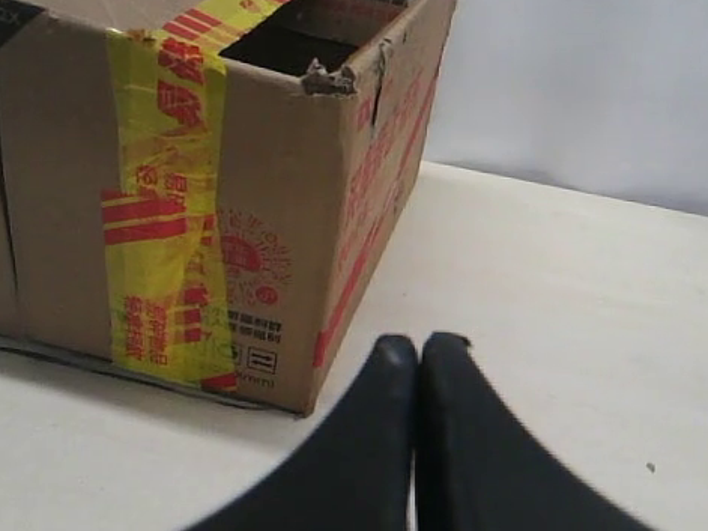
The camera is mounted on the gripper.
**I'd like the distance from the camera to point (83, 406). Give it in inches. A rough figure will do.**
About 17 in from the camera.

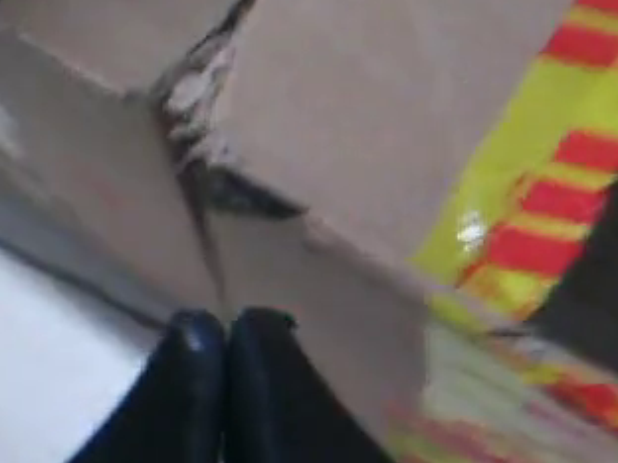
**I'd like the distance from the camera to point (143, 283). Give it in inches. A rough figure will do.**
About 16 in from the camera.

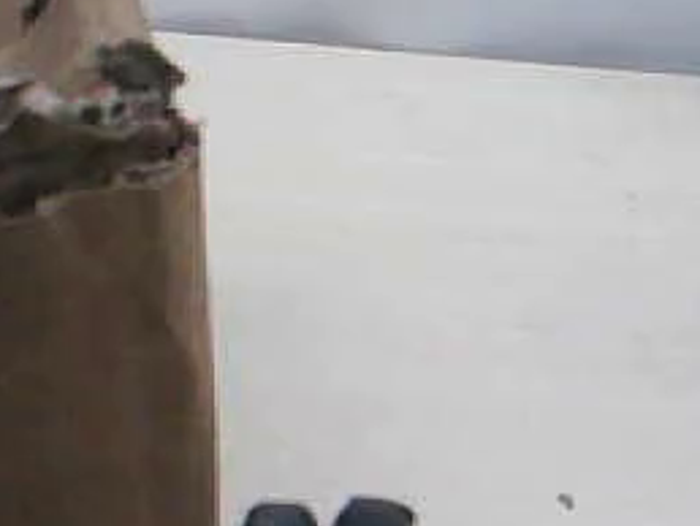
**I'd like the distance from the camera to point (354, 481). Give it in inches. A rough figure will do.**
About 16 in from the camera.

